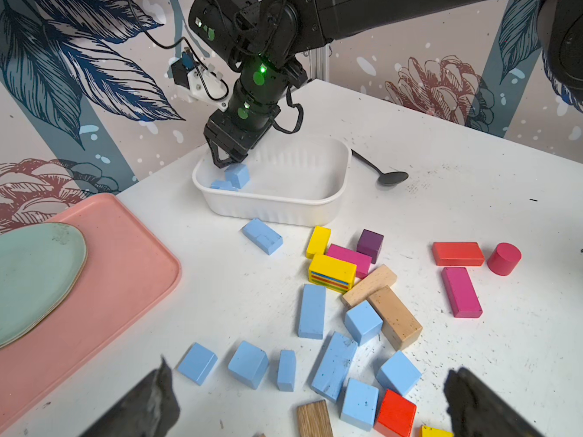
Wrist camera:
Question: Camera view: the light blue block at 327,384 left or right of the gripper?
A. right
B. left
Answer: A

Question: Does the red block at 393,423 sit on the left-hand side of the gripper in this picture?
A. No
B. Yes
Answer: A

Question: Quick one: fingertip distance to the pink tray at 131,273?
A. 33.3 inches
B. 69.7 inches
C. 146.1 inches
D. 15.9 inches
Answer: D

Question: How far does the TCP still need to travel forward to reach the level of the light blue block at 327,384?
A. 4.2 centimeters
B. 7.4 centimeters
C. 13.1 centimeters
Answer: C

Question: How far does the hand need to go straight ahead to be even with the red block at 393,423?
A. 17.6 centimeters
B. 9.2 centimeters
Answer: B

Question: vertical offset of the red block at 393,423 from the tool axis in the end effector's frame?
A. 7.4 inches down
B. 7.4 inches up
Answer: A

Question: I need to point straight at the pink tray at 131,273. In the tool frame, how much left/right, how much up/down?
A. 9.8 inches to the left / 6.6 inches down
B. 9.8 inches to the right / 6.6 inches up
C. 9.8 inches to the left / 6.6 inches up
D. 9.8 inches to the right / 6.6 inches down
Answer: A

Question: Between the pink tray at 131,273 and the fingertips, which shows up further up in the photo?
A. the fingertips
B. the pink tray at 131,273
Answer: B

